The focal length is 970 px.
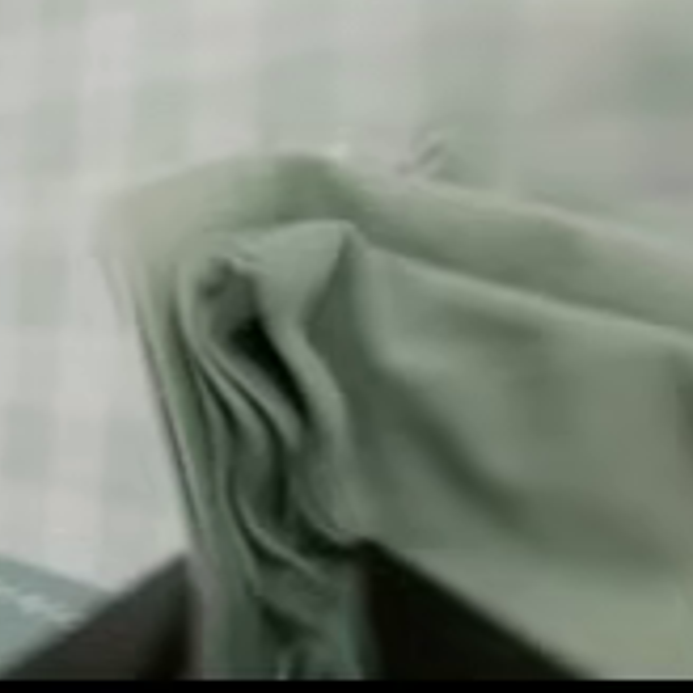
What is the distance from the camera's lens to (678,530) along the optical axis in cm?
29.6

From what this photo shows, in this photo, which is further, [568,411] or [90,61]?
[90,61]

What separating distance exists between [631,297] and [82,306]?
0.848ft

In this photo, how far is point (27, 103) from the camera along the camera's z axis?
494mm

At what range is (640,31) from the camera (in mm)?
298

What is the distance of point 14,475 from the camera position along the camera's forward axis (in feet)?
1.570

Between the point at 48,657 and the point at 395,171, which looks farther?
the point at 395,171

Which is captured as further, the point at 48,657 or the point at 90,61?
the point at 90,61

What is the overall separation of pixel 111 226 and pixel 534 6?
8.52 inches

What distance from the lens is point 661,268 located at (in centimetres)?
30.7

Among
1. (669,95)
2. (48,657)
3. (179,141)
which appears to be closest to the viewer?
(48,657)

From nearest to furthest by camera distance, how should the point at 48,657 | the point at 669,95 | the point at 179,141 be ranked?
the point at 48,657, the point at 669,95, the point at 179,141

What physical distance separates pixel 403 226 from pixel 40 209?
0.220 metres

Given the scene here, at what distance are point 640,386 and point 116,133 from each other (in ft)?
0.878

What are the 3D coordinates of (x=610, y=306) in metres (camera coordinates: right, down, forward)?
(0.083, -0.013, 0.313)

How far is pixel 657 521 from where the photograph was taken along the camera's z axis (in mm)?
299

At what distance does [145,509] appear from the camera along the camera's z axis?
41.7cm

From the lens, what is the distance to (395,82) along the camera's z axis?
1.147 feet

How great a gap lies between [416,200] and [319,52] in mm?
73

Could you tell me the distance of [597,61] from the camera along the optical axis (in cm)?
30.5

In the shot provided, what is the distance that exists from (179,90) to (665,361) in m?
0.238

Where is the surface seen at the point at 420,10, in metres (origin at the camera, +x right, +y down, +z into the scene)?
(0.025, -0.117, 0.346)

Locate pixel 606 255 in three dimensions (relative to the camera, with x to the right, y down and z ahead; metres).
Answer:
(0.082, -0.029, 0.315)
